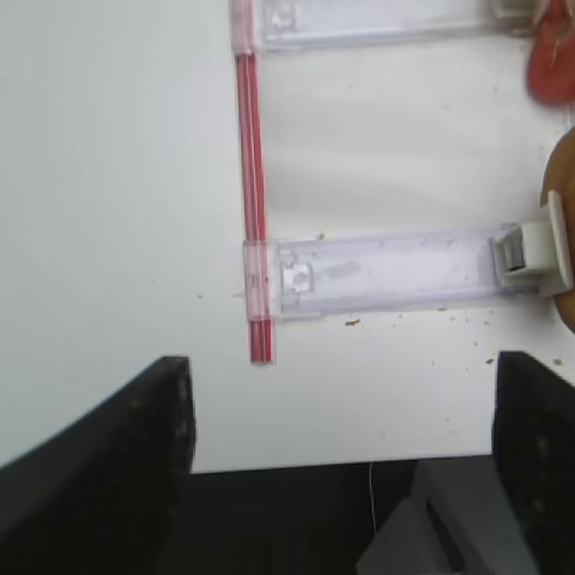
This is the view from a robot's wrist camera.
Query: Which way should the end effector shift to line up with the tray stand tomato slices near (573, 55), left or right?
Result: Right
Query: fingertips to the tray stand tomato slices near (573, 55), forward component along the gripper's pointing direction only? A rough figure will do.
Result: Approx. 20 centimetres
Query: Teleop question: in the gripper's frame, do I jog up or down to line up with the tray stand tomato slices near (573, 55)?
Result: Up
